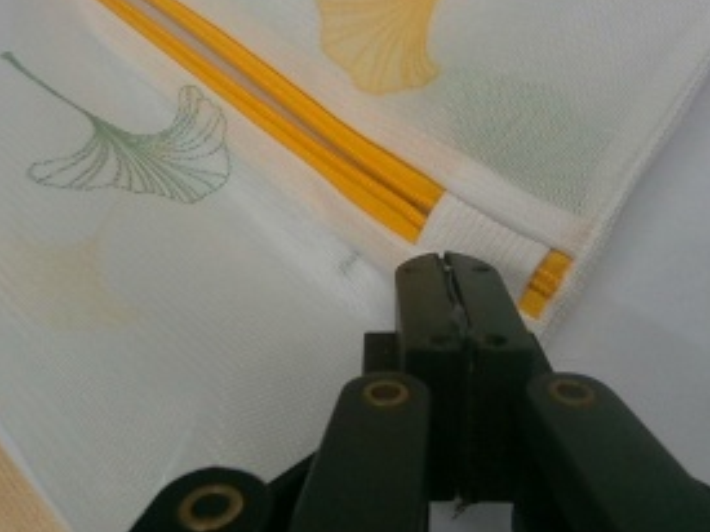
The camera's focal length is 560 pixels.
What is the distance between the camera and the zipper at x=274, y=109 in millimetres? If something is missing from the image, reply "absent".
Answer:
roughly 140 millimetres
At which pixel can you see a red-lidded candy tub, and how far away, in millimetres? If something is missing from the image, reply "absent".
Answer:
absent
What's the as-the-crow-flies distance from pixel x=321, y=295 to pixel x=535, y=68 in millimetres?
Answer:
roughly 68 millimetres
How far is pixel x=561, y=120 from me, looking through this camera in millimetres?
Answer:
roughly 116 millimetres
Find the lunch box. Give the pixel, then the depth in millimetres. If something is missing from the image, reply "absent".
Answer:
absent
